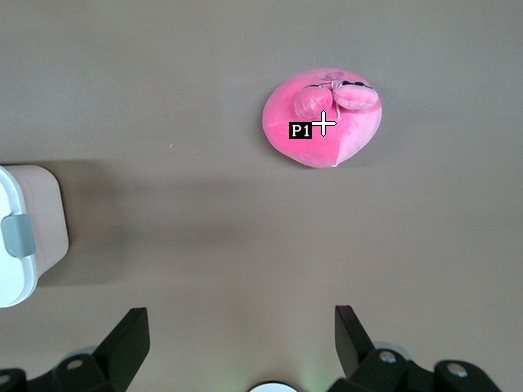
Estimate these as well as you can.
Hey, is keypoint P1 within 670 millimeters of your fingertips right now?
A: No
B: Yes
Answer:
B
